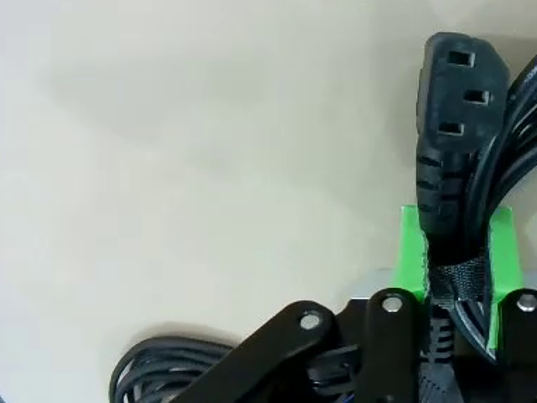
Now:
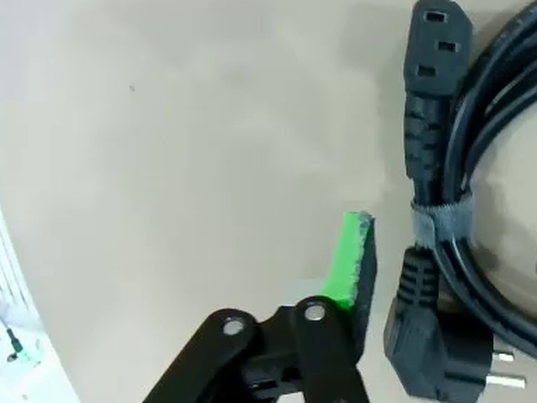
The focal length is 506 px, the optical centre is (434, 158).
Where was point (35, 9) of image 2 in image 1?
out of view
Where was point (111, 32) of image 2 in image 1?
out of view
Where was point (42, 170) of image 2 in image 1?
out of view
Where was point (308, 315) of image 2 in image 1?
on the gripper
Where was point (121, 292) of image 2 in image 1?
out of view
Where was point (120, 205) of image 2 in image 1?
out of view
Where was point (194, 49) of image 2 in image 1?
out of view
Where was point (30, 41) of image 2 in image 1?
out of view
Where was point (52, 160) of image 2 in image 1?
out of view
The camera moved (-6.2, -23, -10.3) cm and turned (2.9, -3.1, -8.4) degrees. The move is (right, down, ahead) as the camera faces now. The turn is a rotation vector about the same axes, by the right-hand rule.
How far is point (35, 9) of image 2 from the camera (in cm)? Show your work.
Match in image 1: out of view, so can't triangulate
Estimated depth ≈ 17.7 cm
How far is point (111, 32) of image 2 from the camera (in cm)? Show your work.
Match in image 1: out of view, so can't triangulate
Estimated depth ≈ 17.5 cm
